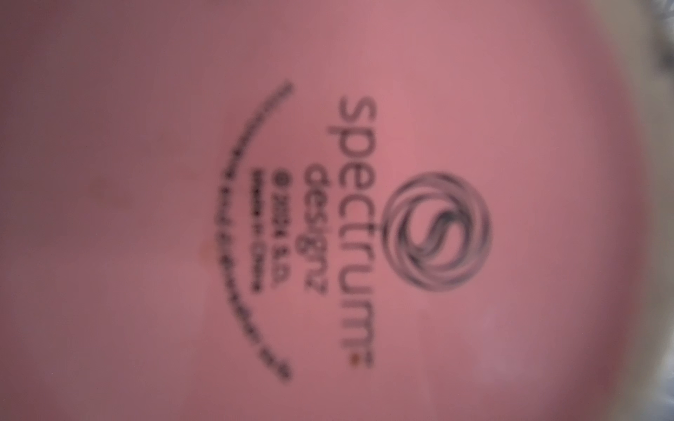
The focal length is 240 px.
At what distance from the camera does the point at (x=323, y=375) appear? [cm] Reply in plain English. The distance between the lens and the point at (x=323, y=375) is 7.7 cm.
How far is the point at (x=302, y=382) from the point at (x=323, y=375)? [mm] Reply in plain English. The Euclidean distance from the point at (x=302, y=382) to the point at (x=323, y=375) measures 7 mm.
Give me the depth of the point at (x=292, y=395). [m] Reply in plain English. The point at (x=292, y=395) appears at a camera distance of 0.075 m.
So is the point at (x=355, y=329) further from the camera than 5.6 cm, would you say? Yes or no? Yes
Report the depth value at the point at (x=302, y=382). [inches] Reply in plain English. The z-distance from the camera to the point at (x=302, y=382) is 3.0 in.
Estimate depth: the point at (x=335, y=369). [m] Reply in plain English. Seen from the camera, the point at (x=335, y=369) lies at a depth of 0.077 m.
